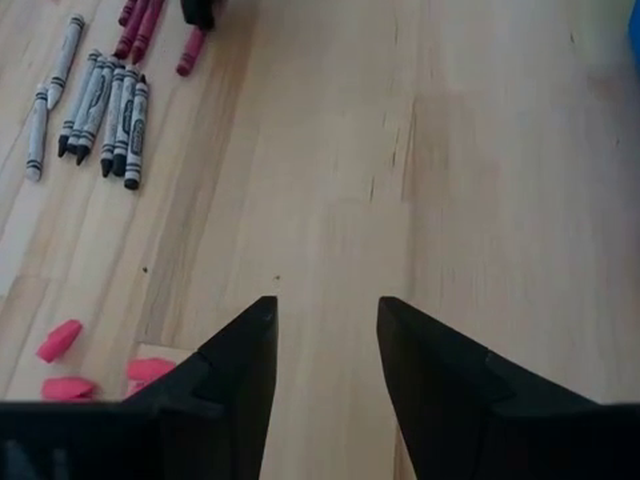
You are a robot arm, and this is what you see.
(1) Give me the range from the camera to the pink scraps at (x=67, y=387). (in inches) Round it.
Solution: 8 inches.
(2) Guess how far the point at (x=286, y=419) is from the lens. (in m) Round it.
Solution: 0.20 meters.
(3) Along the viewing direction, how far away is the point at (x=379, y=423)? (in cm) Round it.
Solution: 19 centimeters.
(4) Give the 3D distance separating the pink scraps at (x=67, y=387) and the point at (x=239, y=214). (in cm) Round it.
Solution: 13 centimeters.
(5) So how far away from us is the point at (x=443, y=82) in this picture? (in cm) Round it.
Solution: 26 centimeters.
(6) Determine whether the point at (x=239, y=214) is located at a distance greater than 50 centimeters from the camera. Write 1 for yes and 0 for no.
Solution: 0
